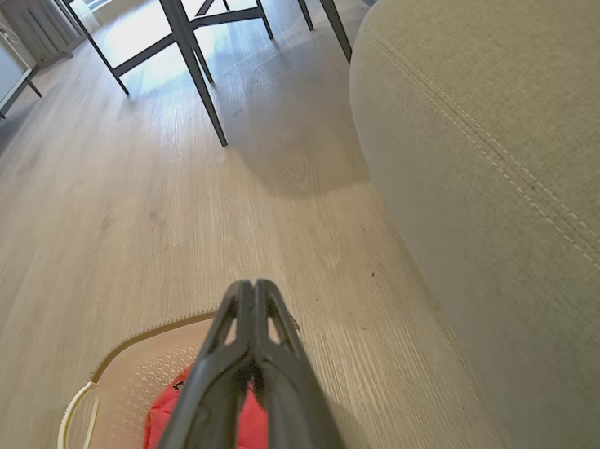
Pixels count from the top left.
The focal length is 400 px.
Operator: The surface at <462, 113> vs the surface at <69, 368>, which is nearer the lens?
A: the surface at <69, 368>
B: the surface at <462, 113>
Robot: B
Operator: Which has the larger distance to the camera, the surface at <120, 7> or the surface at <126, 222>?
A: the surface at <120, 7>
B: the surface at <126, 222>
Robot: A
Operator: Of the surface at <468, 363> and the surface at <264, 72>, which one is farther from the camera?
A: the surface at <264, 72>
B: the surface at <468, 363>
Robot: A
